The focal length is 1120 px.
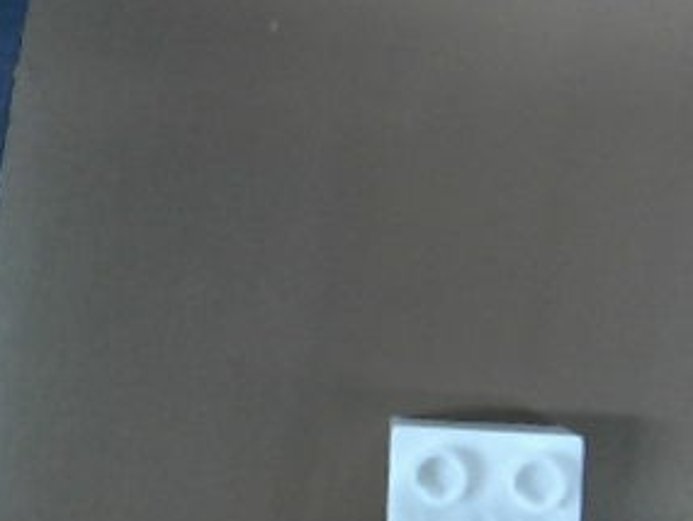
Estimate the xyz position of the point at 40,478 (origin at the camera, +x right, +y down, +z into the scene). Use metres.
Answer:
(-0.058, 0.041, 0.207)

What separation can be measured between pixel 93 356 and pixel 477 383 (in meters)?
0.072

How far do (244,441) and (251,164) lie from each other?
5.2cm

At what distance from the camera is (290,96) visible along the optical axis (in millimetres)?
214

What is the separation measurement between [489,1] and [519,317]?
60mm

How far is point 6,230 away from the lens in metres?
0.212

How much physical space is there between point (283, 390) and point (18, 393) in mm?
50

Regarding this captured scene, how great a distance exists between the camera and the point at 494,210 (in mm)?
212

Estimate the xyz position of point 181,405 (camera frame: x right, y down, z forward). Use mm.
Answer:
(-31, 27, 209)

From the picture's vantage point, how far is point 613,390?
8.21 inches

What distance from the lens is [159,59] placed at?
21.5 cm

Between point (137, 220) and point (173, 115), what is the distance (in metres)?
0.021

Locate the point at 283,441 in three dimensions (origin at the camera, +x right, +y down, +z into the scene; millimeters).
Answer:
(-12, 34, 208)

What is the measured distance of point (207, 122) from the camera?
8.42 inches

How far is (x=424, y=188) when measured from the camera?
212 millimetres

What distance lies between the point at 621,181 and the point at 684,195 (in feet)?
0.038

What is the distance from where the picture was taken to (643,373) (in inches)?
8.22

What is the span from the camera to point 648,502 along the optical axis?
20.6cm
